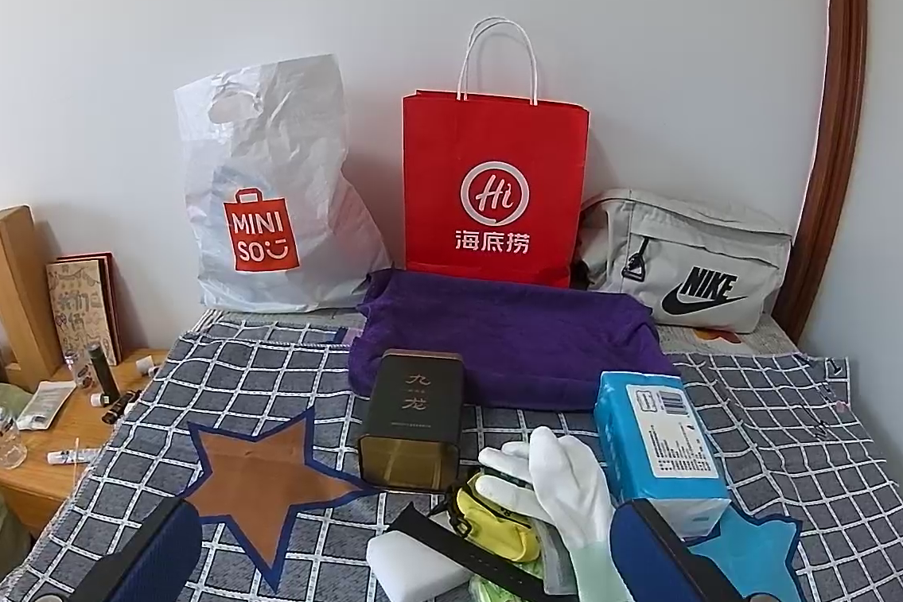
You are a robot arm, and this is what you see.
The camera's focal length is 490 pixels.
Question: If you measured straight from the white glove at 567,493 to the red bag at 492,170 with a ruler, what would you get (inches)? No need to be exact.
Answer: 16

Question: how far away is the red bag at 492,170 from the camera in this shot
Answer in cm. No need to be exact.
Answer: 55

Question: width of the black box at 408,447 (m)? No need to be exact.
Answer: 0.08

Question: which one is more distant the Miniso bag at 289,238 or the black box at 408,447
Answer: Miniso bag

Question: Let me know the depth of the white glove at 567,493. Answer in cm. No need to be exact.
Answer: 32

